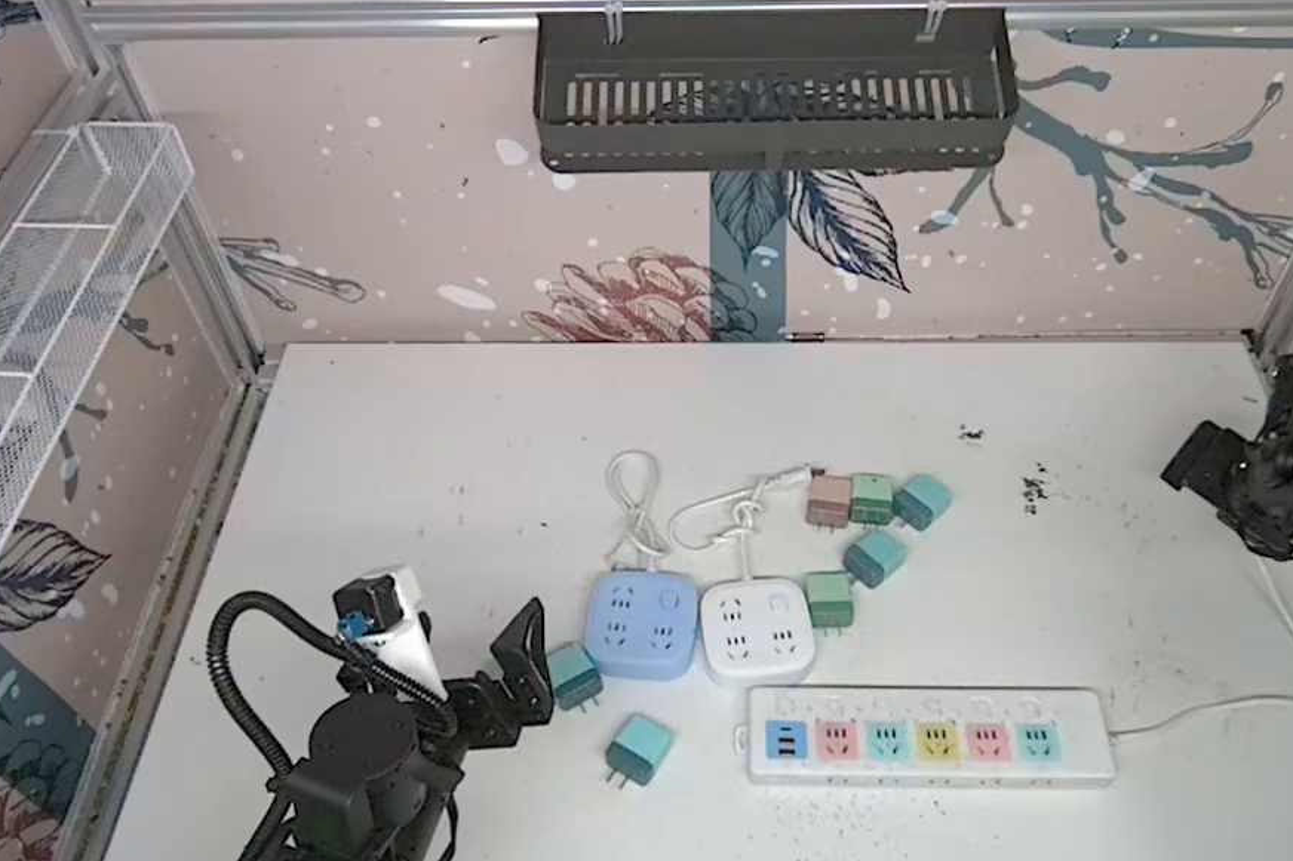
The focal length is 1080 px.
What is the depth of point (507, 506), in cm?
110.0
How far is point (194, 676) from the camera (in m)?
0.98
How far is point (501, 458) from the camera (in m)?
1.13
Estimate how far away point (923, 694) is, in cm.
93.0
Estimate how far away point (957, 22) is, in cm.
93.1
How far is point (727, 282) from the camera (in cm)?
122.1
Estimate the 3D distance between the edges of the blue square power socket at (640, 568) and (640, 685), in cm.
10.7
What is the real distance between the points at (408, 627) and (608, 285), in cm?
61.6
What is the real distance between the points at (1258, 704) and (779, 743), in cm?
43.2
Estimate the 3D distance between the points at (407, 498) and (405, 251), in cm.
27.7
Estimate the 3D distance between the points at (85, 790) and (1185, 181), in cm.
121.2
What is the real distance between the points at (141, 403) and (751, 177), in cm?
66.3
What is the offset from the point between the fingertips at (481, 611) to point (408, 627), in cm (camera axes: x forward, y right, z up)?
-10.9, -2.3, 0.7
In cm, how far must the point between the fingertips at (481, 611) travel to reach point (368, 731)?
20.1
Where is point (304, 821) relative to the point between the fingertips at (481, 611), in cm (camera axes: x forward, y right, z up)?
-20.7, -5.3, -8.1
